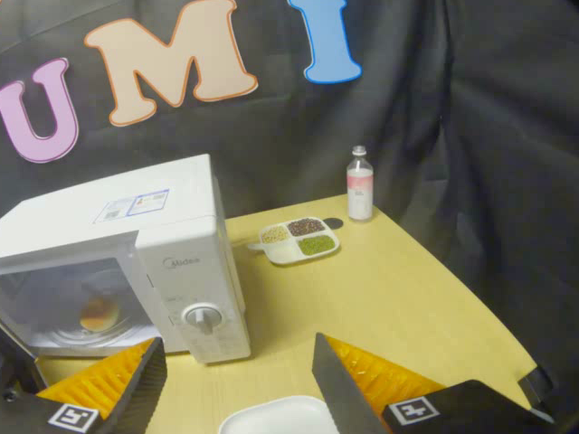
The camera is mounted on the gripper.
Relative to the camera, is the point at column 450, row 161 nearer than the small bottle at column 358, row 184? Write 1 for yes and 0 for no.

0

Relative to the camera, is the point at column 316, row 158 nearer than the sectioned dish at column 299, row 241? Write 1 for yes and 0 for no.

0

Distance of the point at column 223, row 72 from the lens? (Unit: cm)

Seen from the camera, the point at column 223, row 72 lies at a depth of 57 centimeters.

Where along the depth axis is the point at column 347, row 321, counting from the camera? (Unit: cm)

The distance between the lens and the point at column 347, row 321 is 42 centimeters.

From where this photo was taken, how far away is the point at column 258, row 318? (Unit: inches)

The point at column 258, row 318 has a depth from the camera of 17 inches.

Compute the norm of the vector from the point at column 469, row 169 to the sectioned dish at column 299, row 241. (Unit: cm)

A string stretched from the point at column 469, row 169 to the sectioned dish at column 299, row 241 would measure 62 centimeters.

